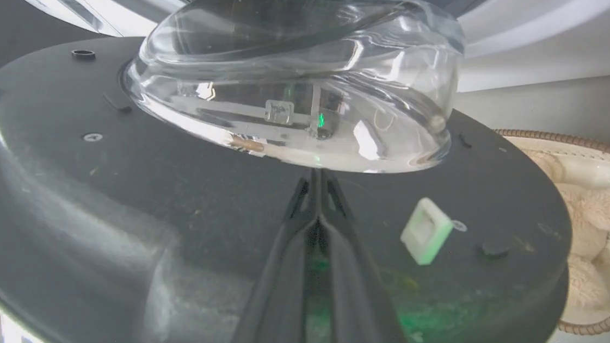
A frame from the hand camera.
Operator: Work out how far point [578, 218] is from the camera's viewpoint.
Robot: 348 millimetres, roughly.
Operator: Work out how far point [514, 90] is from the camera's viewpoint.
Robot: 526 millimetres, roughly.
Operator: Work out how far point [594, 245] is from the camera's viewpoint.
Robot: 341 millimetres, roughly.
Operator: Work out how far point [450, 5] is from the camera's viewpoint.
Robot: 278 millimetres, roughly.
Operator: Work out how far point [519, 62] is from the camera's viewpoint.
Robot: 337 millimetres, roughly.
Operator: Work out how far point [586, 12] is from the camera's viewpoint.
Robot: 212 millimetres, roughly.
